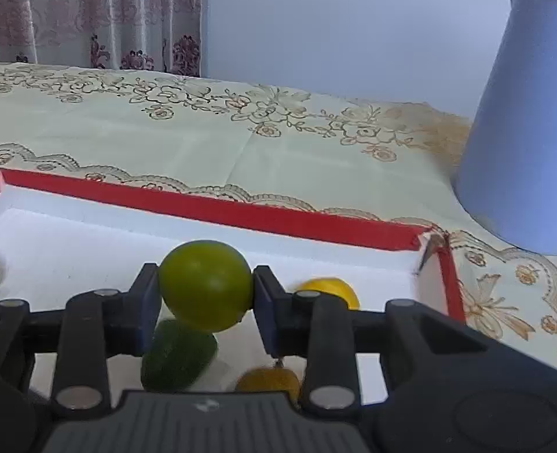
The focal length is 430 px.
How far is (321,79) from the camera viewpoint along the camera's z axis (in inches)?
44.49

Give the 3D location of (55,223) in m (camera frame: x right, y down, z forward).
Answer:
(-0.160, 0.001, 0.283)

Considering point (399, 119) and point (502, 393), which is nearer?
point (502, 393)

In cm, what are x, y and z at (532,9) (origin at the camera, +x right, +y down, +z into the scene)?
(20.7, -15.6, 26.4)

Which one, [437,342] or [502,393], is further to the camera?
[437,342]

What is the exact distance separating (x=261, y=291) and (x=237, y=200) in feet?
0.71

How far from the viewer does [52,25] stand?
828mm

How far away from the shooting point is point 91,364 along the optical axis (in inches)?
2.60

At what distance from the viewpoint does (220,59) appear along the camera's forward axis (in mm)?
1247

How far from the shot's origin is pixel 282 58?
3.761ft

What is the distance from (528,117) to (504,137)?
29mm

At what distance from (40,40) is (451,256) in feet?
3.24

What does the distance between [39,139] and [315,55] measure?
0.89 metres

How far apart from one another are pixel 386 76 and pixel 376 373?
3.212 ft

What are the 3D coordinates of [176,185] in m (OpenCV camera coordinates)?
(-0.083, -0.034, 0.348)

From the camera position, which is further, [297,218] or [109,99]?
[109,99]

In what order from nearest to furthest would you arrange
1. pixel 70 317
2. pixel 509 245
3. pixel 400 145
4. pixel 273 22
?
pixel 70 317
pixel 509 245
pixel 400 145
pixel 273 22

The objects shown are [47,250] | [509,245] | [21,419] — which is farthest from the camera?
[509,245]

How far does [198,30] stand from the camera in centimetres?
122.3

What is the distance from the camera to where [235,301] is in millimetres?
132

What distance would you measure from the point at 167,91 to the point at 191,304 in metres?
0.42

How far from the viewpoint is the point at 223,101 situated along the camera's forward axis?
19.37 inches

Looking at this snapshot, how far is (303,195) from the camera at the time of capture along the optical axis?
1.164 ft
